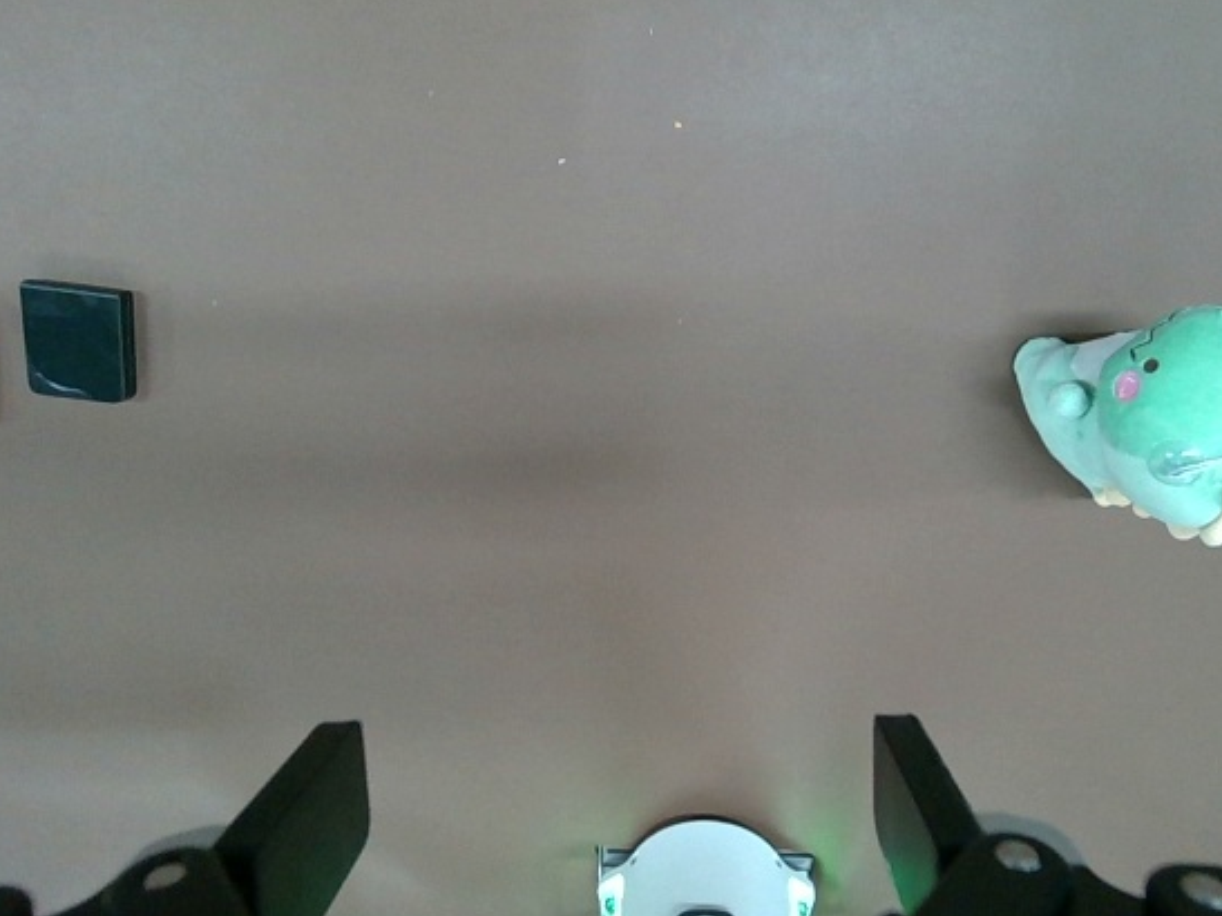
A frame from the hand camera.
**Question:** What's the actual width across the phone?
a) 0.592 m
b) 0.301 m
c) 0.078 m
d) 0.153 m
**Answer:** c

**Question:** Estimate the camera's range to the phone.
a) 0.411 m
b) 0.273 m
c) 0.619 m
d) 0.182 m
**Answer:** c

